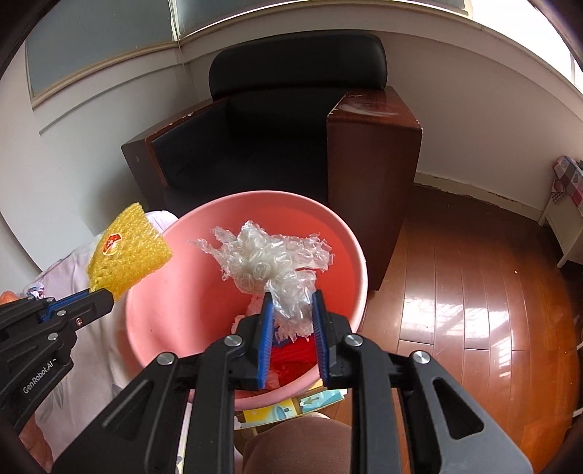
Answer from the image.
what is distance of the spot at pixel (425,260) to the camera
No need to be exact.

approximately 756 mm

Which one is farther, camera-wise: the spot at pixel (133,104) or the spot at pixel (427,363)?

the spot at pixel (133,104)

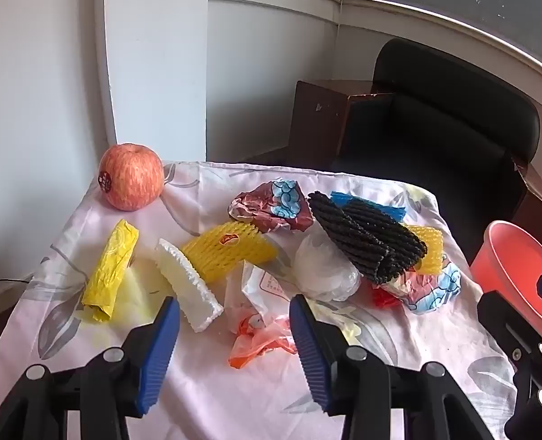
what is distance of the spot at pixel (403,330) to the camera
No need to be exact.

approximately 226 mm

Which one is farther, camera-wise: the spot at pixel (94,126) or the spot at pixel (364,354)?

the spot at pixel (94,126)

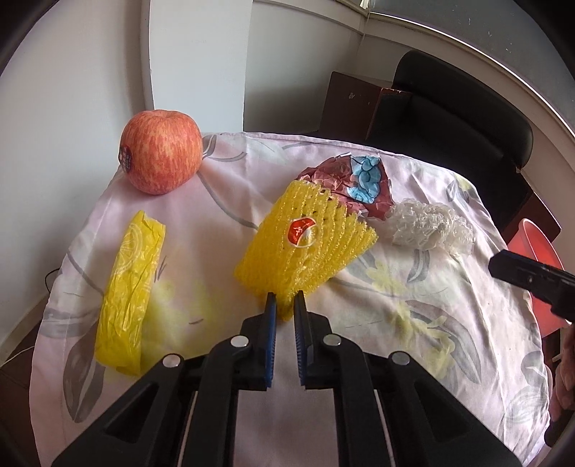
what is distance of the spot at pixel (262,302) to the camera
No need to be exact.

approximately 132 mm

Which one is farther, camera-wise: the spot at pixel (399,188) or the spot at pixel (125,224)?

the spot at pixel (399,188)

